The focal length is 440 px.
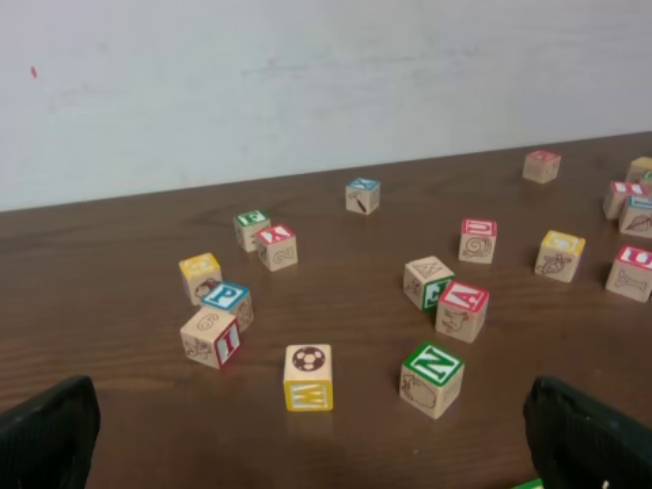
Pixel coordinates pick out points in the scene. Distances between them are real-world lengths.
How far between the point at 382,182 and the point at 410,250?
0.165 meters

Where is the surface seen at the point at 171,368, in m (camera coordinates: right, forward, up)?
(-0.114, 0.321, -0.092)

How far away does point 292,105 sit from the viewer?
574mm

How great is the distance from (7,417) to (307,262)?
36.2cm

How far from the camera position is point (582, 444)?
74 mm

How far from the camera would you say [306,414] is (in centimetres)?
28.3

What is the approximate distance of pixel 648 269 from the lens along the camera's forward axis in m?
0.352

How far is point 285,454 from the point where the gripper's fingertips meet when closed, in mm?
189

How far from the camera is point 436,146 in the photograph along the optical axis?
644mm

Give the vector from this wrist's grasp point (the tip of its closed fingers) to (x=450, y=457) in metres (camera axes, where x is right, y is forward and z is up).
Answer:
(0.076, 0.161, -0.089)

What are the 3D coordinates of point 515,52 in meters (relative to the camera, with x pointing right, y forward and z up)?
(0.253, 0.599, 0.258)

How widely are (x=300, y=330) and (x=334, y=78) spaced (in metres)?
0.357

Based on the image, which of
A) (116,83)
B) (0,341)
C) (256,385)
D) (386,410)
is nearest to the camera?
(386,410)

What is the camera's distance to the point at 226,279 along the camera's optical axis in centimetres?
41.4

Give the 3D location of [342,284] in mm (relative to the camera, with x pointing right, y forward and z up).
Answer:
(15, 399, -36)

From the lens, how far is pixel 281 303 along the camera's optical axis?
1.245 ft

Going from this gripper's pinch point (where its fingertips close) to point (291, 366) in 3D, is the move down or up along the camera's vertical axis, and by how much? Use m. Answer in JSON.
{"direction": "down", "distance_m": 0.043}

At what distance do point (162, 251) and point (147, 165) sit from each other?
0.564ft

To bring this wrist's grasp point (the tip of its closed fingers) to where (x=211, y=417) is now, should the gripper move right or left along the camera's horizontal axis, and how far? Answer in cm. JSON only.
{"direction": "left", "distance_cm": 7.0}

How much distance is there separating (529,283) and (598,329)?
66mm

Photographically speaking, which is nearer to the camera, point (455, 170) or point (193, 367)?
point (193, 367)

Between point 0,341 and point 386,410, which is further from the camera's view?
point 0,341

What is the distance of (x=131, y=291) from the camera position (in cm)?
40.3

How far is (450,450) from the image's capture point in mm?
260

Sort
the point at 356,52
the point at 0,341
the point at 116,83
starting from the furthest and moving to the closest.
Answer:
the point at 356,52, the point at 116,83, the point at 0,341

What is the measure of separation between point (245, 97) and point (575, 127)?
49.1cm
